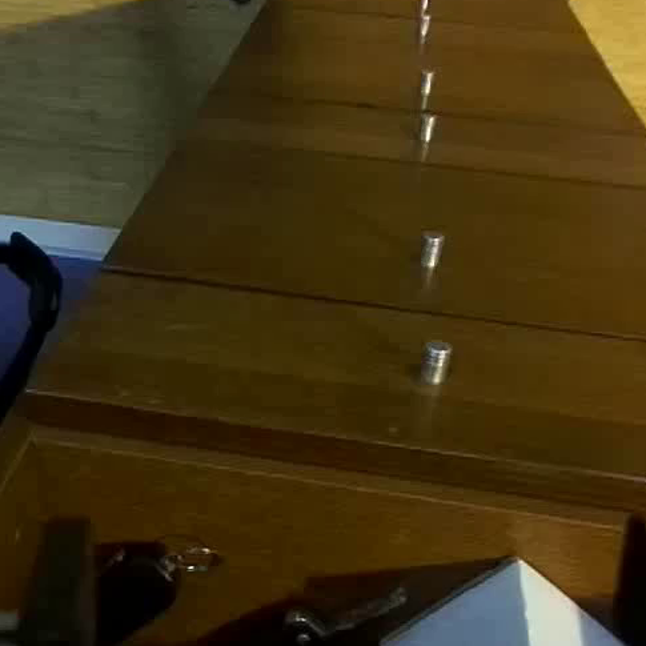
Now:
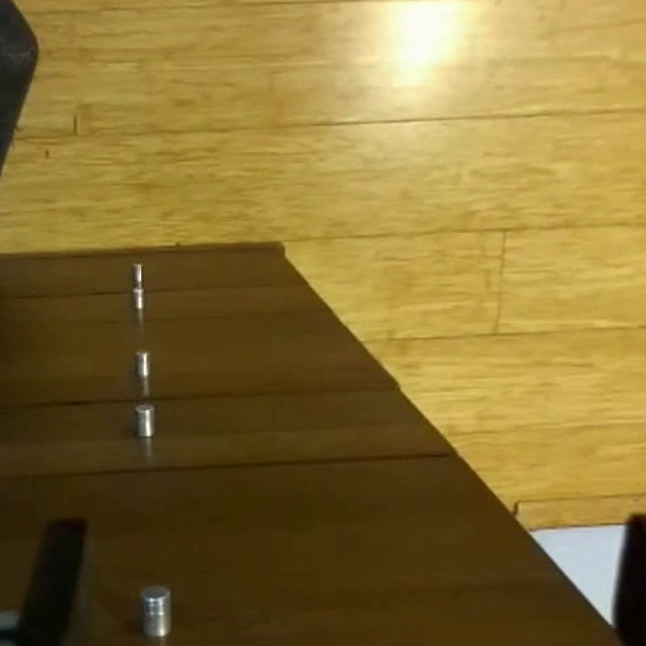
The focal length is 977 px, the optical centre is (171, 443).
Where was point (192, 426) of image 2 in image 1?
[465, 139]
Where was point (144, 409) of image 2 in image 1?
[426, 120]
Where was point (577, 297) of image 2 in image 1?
out of view
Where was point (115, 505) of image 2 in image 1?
[399, 184]
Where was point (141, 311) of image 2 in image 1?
[424, 37]
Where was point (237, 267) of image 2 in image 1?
[520, 8]
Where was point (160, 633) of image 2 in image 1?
[430, 265]
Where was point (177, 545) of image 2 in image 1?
[446, 217]
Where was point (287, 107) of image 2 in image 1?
out of view
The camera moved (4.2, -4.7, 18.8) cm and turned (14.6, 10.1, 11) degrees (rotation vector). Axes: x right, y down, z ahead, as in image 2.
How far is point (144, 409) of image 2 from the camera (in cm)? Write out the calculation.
Match in image 1: (426, 120)
Lens distortion: small
With the camera's turn undone = (426, 120) rotated by (-14.6, -10.1, -11) degrees = (202, 361)
Disparity in x = 202 - 144 = 58 px
Pixels from centre = 202 - 171 = 31 px
Depth = (focal length * move right - pixels from centre * move ahead) / disparity = (977 * 4.2 - 31 * 18.8) / 58 = (4103.4 - 582.8) / 58 = 3520.6 / 58 = 60.7 cm
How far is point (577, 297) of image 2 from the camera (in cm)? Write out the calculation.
Match in image 1: out of view, so can't triangulate
Depth by eye: about 126.2 cm
